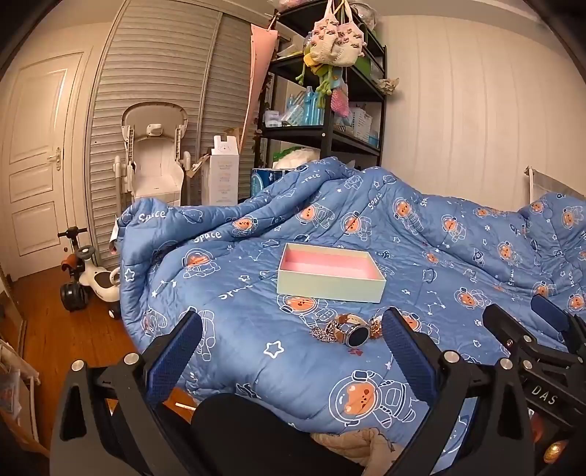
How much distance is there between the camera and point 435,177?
129.6 cm

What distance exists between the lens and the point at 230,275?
0.437 meters

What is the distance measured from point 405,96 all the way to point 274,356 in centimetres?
183.1

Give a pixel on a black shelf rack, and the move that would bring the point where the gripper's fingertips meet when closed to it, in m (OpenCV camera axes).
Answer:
(329, 114), offset (0.168, -0.646, 0.771)

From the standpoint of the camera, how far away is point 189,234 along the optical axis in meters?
0.511

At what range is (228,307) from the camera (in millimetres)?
341

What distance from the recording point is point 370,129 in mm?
1396

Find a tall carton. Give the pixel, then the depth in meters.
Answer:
(223, 175), 0.814 meters

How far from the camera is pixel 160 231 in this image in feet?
1.458

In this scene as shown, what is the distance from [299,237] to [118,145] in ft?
4.456

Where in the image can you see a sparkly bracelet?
(324,333)

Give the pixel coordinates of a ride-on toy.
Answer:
[89, 278]

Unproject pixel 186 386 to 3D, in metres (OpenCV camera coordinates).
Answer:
(-0.191, 0.250, 0.314)

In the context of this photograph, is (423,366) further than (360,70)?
No

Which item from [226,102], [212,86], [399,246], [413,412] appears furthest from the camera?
[226,102]

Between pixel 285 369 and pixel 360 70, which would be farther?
pixel 360 70

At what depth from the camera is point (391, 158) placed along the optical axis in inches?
58.55

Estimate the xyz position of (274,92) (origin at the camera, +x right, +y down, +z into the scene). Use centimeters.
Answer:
(-18.6, -157.5, 190.7)

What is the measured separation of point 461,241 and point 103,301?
6.482ft

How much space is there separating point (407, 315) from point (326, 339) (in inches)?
7.41

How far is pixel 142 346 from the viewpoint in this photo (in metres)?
0.355

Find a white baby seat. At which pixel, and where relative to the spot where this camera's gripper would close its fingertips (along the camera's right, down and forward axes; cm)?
(156, 157), offset (-94.2, -65.2, 112.4)
